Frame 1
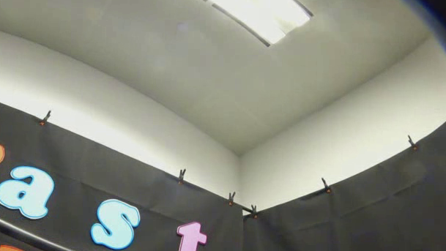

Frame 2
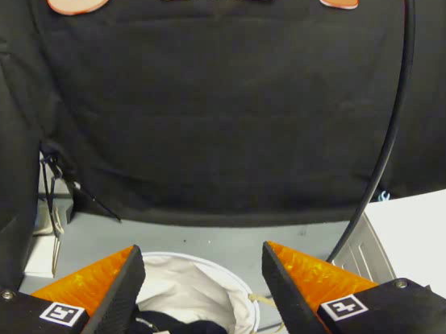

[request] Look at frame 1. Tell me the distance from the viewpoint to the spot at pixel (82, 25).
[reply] 1.65 m
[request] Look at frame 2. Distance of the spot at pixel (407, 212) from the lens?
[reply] 0.50 m
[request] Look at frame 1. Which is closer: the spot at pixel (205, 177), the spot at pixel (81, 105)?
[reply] The spot at pixel (81, 105)
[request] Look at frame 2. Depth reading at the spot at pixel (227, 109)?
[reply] 0.82 m
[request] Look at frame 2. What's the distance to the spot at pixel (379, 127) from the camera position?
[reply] 0.87 m
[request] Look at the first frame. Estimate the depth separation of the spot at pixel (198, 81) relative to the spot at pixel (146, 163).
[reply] 0.95 m
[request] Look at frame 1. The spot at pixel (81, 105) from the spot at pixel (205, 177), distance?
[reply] 1.14 m
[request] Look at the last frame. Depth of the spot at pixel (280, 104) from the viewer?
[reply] 0.81 m
